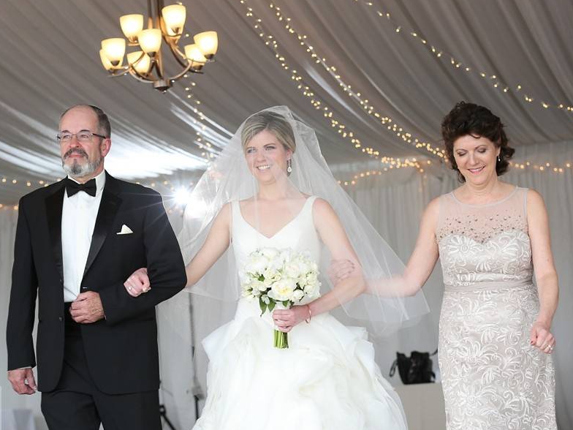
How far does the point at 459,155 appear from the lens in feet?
12.9

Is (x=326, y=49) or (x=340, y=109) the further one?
(x=340, y=109)

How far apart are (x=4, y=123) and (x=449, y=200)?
209 inches

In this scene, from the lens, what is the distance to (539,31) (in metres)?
6.00

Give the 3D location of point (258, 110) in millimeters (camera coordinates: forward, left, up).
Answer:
(7989, 256, 954)

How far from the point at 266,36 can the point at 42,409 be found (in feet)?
12.6

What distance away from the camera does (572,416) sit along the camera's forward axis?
946 cm

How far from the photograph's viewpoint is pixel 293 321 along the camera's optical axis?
11.1 ft

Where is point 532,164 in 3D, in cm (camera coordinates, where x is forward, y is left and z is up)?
(969, -272, 55)

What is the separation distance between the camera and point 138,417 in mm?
3291

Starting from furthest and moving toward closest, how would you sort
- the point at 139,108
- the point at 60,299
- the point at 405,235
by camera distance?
the point at 405,235
the point at 139,108
the point at 60,299

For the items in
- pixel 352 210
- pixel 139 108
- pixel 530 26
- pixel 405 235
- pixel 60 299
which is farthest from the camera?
pixel 405 235

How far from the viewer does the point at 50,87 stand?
7.20 meters

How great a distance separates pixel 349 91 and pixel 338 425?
4.55m

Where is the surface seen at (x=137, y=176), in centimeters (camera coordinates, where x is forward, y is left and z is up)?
(1128, 192, 49)

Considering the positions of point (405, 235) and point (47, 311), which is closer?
point (47, 311)

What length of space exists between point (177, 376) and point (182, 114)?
468 cm

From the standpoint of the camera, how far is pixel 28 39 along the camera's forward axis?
6.34m

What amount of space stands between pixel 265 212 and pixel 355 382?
2.71ft

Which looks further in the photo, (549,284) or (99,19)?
(99,19)

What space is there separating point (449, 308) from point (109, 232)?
153cm

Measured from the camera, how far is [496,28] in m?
6.10

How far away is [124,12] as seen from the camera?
626 centimetres
